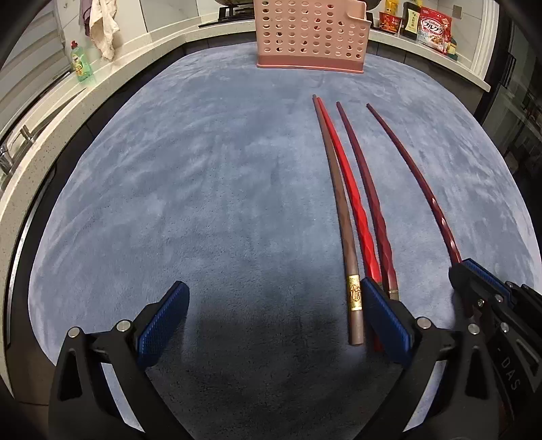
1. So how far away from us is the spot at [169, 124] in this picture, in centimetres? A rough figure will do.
19 cm
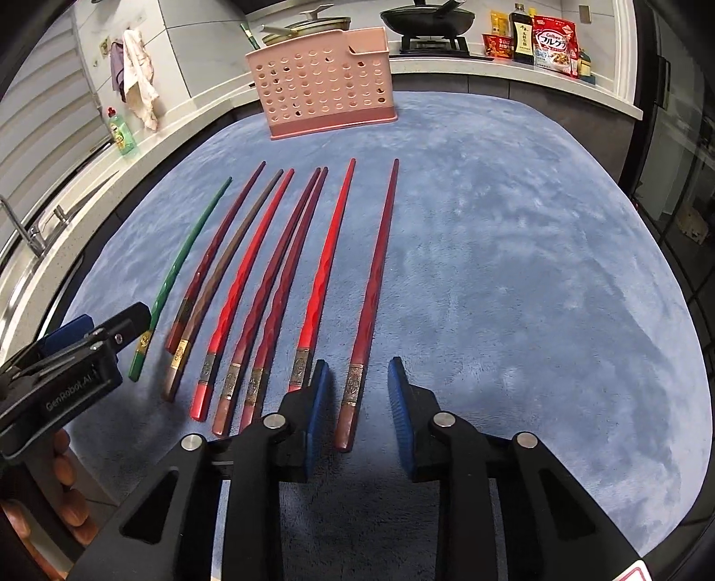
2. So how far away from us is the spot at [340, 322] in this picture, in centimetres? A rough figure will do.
14 cm
